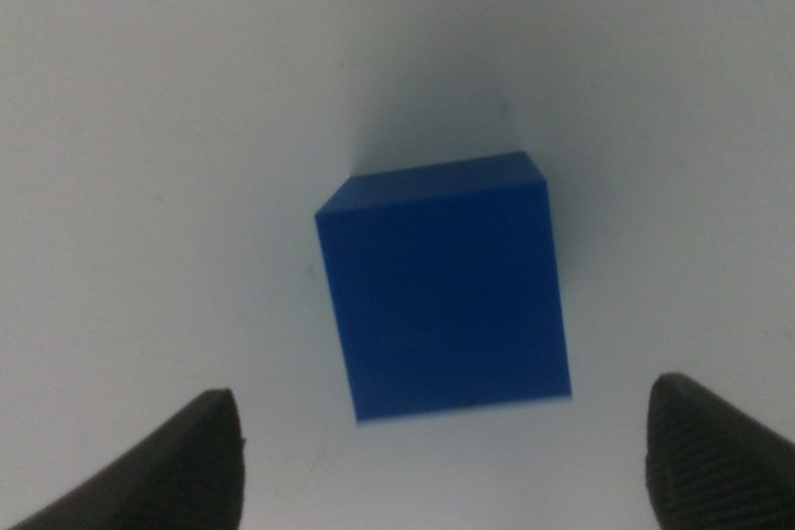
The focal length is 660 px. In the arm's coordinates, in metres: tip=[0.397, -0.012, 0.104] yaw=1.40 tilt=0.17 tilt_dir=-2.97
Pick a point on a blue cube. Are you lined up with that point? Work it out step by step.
Blue cube: pixel (443, 287)
Going straight down, the gripper lands at: (458, 365)
Gap right in the picture ~ -0.002 m
Gap up in the picture ~ 0.019 m
Picture right, in the arm's axes = (cos(yaw), sin(yaw)) = (cos(1.40), sin(1.40)) = (0.170, 0.985)
Picture up, in the arm's axes = (-sin(yaw), cos(yaw)) = (-0.985, 0.170)
Move = gap right * picture right + gap up * picture up = -0.002 * (0.170, 0.985) + 0.019 * (-0.985, 0.170) = (-0.019, 0.001) m
New position = tip + move = (0.397, -0.012) + (-0.019, 0.001) = (0.378, -0.011) m
Distance to move = sqrt((-0.019)**2 + 0.001**2) = 0.019 m
Lined up (within 0.02 m)? 0.019 < 0.02, so yes
